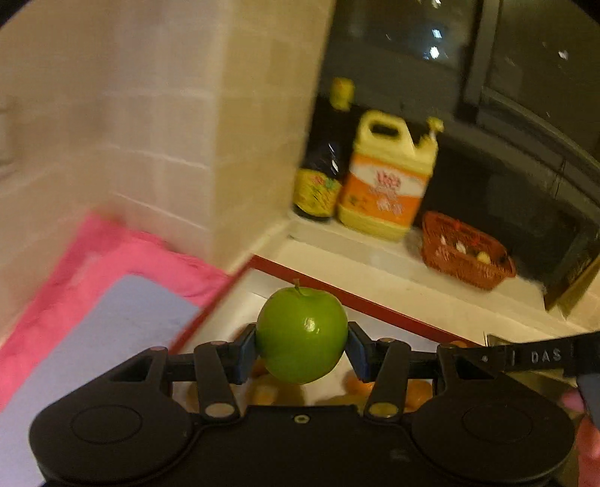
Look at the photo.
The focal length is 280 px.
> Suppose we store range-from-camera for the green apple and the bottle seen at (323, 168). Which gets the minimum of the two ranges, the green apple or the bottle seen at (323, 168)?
the green apple
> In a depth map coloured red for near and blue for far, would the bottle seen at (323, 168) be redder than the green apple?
no
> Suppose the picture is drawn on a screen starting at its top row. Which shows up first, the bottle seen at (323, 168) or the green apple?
the bottle
